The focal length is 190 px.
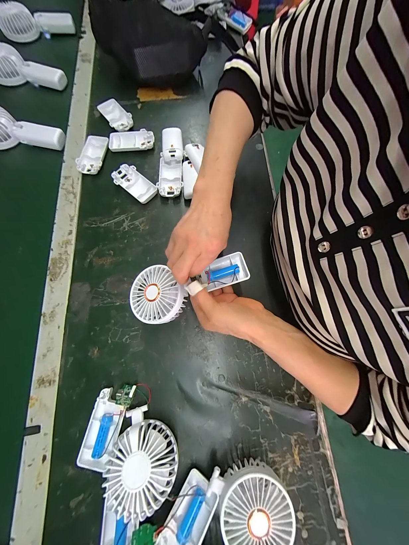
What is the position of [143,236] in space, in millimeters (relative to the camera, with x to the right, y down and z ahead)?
(-116, -69, 355)

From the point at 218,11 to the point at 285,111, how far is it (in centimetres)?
55.3

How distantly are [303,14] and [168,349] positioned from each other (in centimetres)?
44.0

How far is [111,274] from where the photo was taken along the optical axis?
334 mm

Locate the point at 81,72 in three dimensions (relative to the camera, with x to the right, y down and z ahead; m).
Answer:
(-0.320, -0.522, 0.483)

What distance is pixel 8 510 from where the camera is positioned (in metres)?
0.28

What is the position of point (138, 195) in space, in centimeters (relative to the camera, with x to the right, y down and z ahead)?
(-13.1, -15.3, 36.8)

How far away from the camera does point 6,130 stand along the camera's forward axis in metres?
0.41

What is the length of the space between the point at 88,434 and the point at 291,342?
1.019 feet

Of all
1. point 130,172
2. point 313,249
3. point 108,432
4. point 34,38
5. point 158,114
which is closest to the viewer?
point 313,249

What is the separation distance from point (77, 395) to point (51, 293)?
6.70 inches

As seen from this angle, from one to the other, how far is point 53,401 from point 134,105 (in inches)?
24.64

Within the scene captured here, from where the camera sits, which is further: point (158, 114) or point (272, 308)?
point (158, 114)

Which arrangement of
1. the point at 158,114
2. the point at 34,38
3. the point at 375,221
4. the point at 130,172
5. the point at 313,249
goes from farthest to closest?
the point at 34,38 > the point at 158,114 > the point at 130,172 > the point at 313,249 > the point at 375,221

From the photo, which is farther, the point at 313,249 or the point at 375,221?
the point at 313,249

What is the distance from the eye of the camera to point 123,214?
36.7 cm

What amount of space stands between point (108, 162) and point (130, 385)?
1.428 feet

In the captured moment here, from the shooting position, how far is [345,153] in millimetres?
183

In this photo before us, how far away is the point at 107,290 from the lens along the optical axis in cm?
32.6

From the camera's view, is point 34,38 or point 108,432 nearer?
point 108,432

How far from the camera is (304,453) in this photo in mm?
270

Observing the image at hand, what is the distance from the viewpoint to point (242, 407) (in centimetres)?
28.2

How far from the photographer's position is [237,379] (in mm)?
290
